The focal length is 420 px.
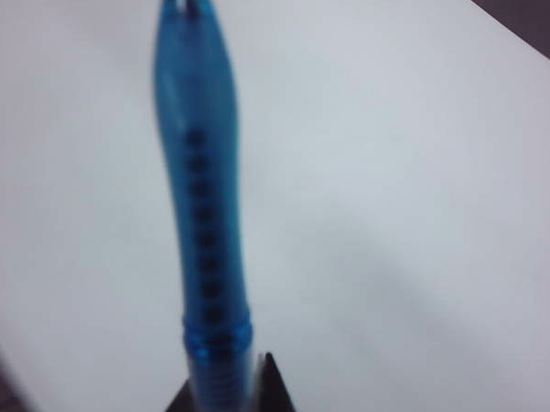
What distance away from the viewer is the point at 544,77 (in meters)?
0.293

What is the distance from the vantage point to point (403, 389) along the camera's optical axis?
0.277 meters

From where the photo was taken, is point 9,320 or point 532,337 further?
point 9,320

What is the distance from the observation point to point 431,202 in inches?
11.59

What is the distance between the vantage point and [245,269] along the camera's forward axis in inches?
12.18

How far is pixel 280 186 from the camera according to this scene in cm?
31.6

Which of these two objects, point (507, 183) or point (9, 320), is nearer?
point (507, 183)

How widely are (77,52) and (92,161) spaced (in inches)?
3.99

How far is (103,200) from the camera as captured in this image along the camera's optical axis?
1.113ft

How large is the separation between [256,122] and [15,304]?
0.243 meters

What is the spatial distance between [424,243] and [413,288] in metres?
0.032

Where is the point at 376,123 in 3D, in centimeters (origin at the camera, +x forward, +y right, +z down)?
(31.1, 7.5, -6.1)

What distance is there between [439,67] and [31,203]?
1.117ft

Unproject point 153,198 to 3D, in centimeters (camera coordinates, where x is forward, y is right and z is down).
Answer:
(33.2, -9.6, -0.6)

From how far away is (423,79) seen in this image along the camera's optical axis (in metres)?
0.310

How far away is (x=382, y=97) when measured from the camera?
0.313 metres

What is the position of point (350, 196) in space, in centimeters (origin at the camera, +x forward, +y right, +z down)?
(30.5, 5.5, -0.7)

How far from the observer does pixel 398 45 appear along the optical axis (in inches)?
12.49

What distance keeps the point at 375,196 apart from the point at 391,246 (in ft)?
0.122

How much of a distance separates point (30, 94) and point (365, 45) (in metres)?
0.287
